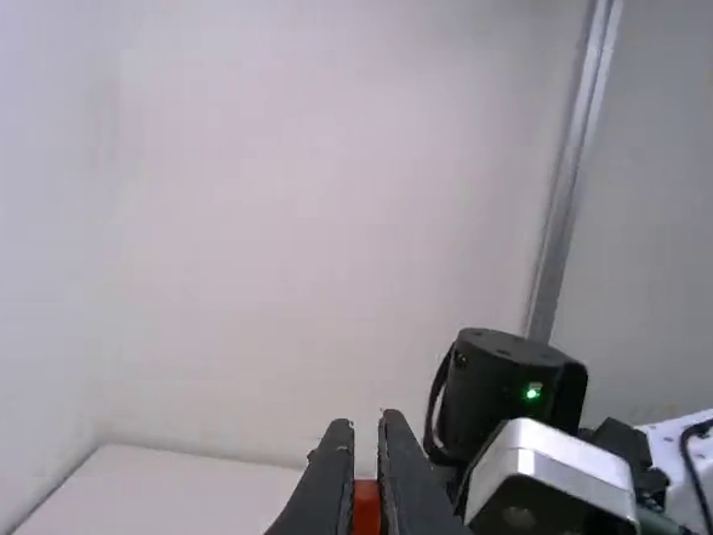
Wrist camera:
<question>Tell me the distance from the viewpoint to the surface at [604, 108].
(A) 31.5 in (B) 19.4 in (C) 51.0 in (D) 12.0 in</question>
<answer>(A)</answer>
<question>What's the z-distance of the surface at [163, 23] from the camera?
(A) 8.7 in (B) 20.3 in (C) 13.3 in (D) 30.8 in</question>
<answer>(D)</answer>
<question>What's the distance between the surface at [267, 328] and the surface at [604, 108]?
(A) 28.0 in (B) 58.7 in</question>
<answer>(A)</answer>
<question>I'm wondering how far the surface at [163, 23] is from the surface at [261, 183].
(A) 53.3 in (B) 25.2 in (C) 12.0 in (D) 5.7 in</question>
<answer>(C)</answer>
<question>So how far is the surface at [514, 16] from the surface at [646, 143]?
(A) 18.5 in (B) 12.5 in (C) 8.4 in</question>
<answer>(B)</answer>
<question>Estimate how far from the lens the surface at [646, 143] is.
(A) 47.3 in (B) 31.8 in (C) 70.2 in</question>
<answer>(B)</answer>
